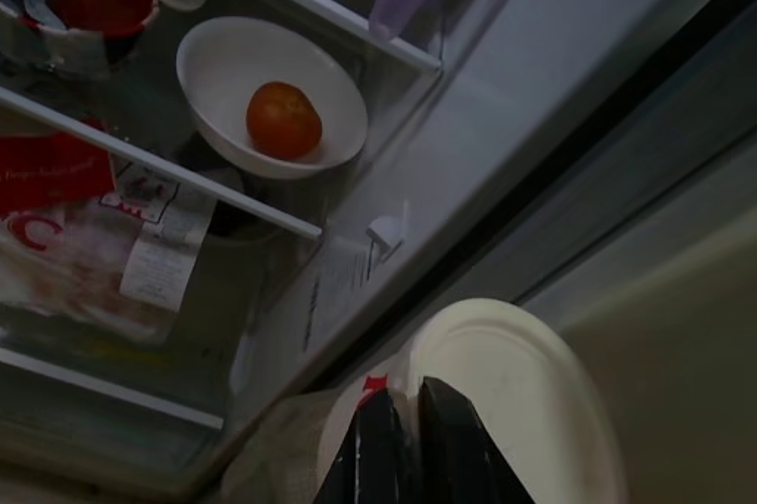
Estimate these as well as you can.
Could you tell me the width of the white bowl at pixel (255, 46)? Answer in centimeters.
Around 16.2 centimetres.
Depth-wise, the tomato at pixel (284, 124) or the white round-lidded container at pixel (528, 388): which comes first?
The white round-lidded container.
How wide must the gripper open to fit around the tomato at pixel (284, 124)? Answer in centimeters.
Around 5.7 centimetres.
